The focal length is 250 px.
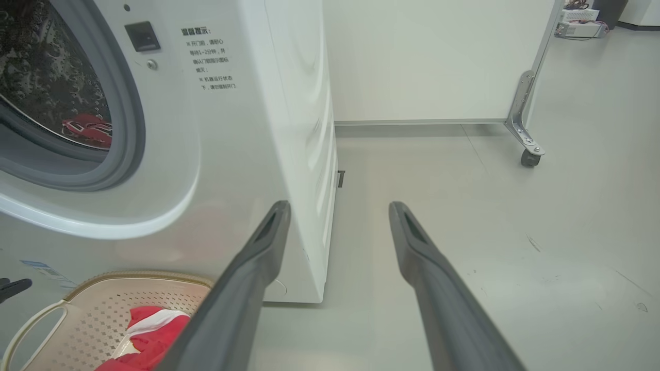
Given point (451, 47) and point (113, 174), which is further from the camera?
point (451, 47)

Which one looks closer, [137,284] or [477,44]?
[137,284]

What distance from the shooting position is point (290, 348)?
0.418m

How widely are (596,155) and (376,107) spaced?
67.7 cm

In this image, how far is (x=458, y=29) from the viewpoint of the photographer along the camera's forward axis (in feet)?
2.145

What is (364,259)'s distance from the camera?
539 millimetres

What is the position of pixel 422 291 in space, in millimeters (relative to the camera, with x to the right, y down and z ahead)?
(27, 31, 71)

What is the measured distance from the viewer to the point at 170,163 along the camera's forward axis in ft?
0.909

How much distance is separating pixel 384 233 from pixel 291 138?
15.36 inches

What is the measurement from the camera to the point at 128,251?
1.229 feet

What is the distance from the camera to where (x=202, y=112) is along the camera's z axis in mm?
214

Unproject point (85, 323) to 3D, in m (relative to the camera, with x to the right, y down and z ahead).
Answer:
(-0.393, 0.226, 0.389)

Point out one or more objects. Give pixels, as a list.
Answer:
- drum (46, 66)

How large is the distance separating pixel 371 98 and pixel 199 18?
697 millimetres

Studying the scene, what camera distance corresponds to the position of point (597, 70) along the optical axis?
1243 millimetres

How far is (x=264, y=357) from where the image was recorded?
40.9cm

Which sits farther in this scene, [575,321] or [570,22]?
[570,22]

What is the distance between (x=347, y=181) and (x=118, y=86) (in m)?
0.581
